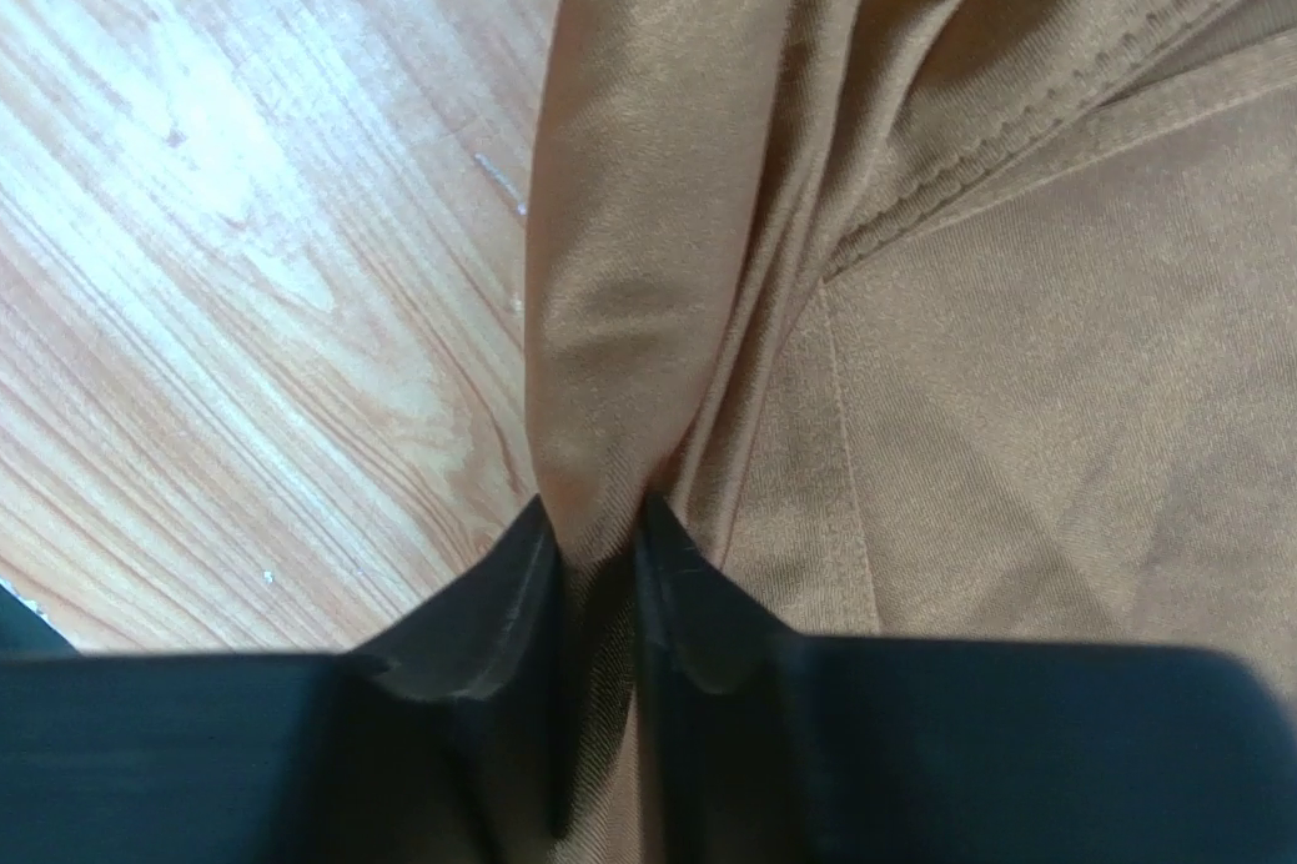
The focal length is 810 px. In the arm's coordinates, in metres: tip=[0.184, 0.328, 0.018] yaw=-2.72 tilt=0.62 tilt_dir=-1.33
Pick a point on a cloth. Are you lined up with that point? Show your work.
Cloth: pixel (1026, 350)
Where the gripper would land if lowered vertically: (592, 514)
Offset right in the picture: about 0.085 m
Offset up in the picture: about 0.028 m
Picture right, in the arm's axes = (cos(yaw), sin(yaw)) = (cos(-2.72), sin(-2.72)) = (-0.912, -0.409)
Picture up, in the arm's axes = (-sin(yaw), cos(yaw)) = (0.409, -0.912)
Move = offset right * picture right + offset up * picture up = 0.085 * (-0.912, -0.409) + 0.028 * (0.409, -0.912) = (-0.066, -0.060) m
Goal = tip + move = (0.184, 0.328) + (-0.066, -0.060) = (0.118, 0.268) m
Distance to move = sqrt((-0.066)^2 + (-0.060)^2) = 0.089 m
Lined up (within 0.02 m)? 0.089 >= 0.02, so no
